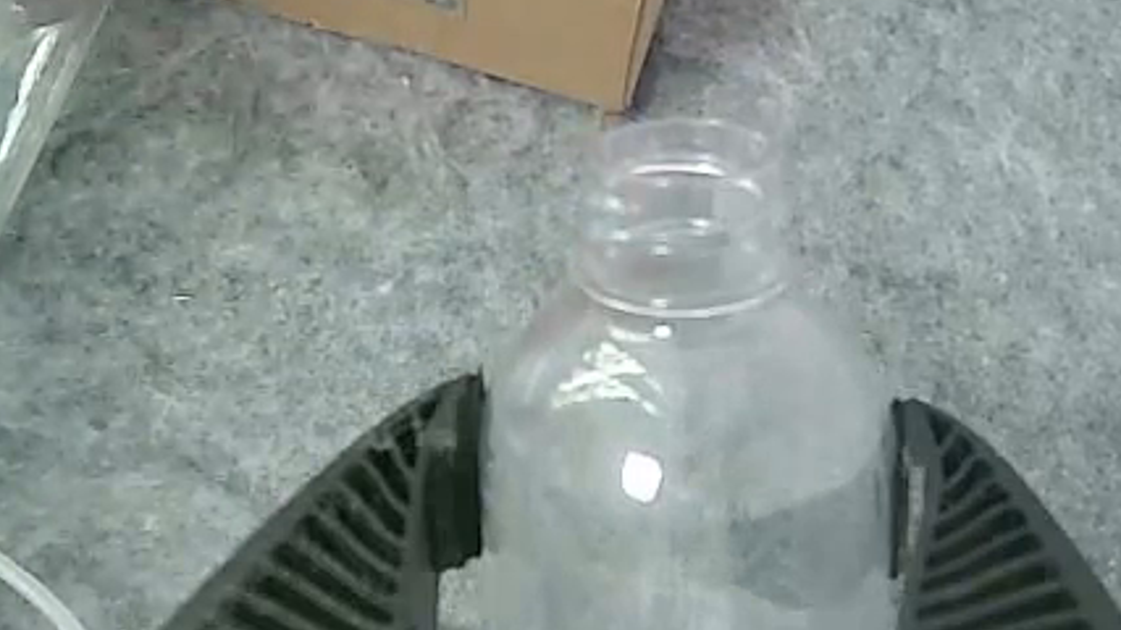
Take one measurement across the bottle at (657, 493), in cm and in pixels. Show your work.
Actual span ~ 4.6 cm
Edge pixels: (484, 493), (888, 493)
Span in pixels = 888 - 484 = 404 px
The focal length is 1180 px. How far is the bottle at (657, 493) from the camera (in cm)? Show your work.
Depth = focal length * actual span / span in pixels = 1180 * 4.6 / 404 = 13.4 cm
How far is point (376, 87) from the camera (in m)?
0.250
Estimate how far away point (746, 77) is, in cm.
25.8
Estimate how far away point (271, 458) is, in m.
0.220
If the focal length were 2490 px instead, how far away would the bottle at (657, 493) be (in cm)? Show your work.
Depth = focal length * actual span / span in pixels = 2490 * 4.6 / 404 = 28.4 cm
